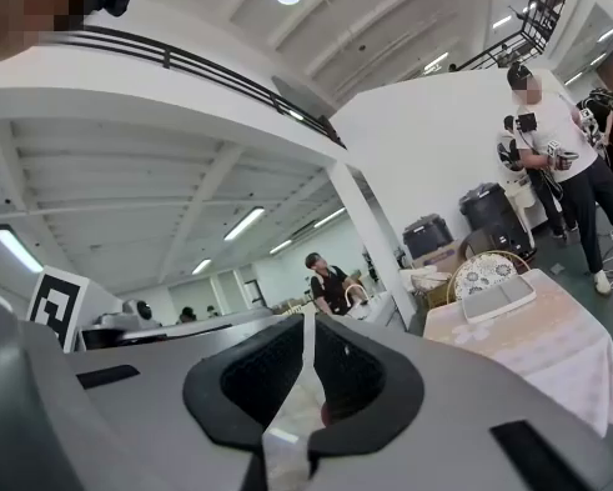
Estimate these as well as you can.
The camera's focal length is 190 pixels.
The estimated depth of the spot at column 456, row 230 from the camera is 2.26 meters.
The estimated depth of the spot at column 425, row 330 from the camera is 0.77 meters.
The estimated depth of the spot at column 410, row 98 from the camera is 2.24 meters.
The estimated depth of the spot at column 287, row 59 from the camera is 3.35 meters.
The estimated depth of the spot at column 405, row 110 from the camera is 2.34 meters.
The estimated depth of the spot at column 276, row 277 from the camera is 5.70 meters.
